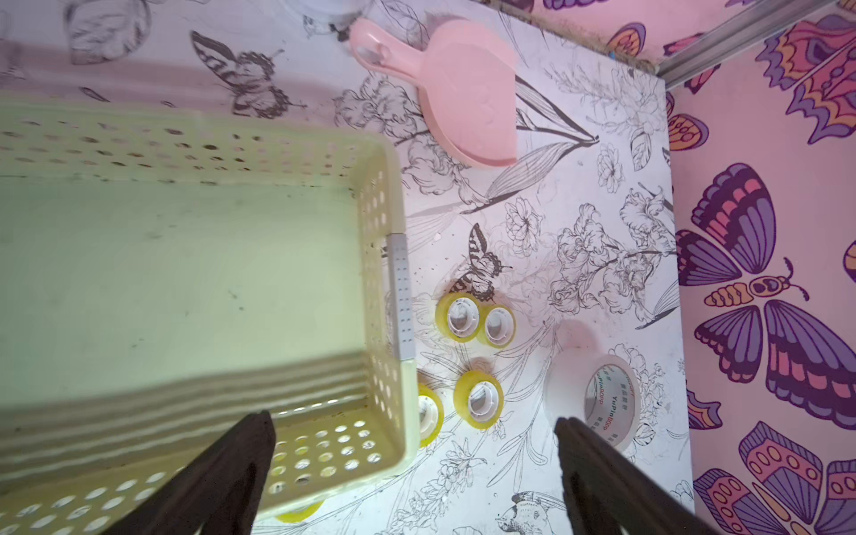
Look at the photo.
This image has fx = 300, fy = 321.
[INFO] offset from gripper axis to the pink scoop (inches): 2.0 right, 4.4 up
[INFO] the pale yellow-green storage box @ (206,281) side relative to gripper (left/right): left
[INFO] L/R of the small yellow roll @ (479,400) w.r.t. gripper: right
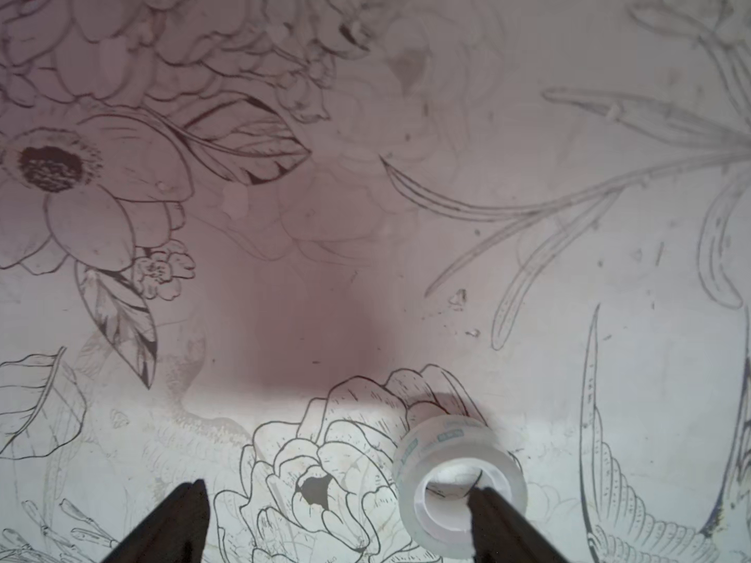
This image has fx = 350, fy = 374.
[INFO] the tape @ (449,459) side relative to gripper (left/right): right
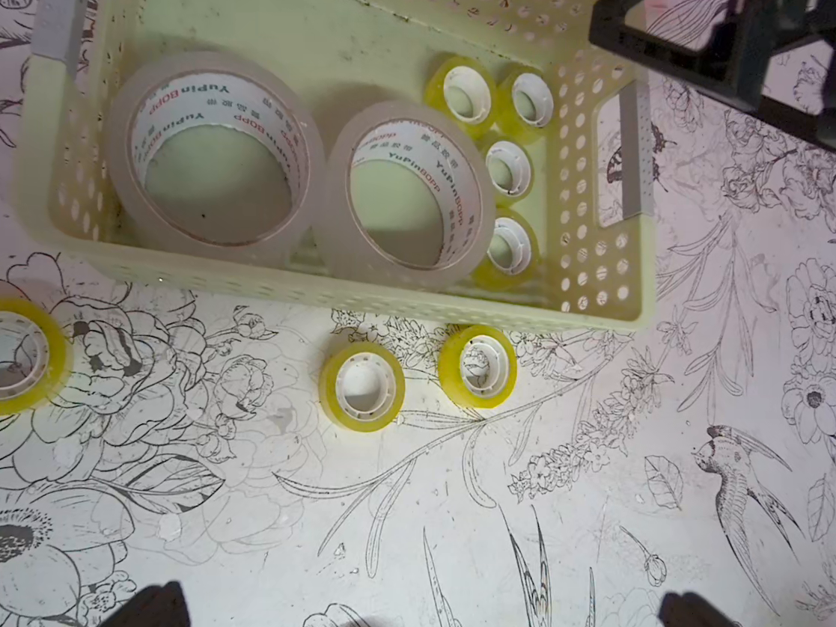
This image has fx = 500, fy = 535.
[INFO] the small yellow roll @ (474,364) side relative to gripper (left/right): right
